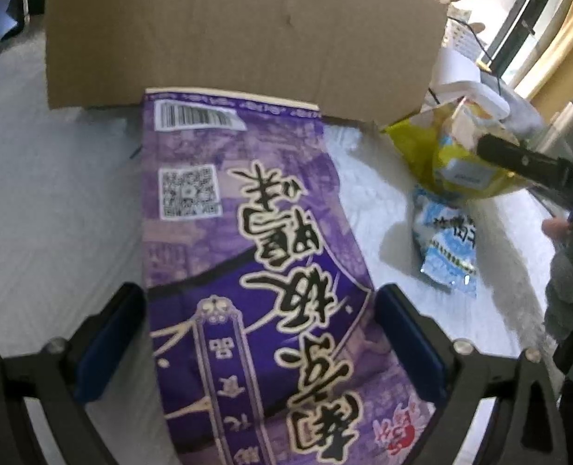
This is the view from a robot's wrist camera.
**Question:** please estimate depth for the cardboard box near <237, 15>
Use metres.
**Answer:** 0.117 m

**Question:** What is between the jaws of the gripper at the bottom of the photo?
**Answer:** A purple packet with large writing on it is between the jaws.

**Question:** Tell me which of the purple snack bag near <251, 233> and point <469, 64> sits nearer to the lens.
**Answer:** The purple snack bag near <251, 233>

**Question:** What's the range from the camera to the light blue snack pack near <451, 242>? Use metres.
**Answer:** 0.151 m

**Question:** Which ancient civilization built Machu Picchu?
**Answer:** Machu Picchu was built by the Inca civilization.

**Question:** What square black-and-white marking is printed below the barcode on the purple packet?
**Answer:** A QR code

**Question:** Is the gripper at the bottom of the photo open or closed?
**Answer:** Open

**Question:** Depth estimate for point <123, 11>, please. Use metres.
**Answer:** 0.091 m

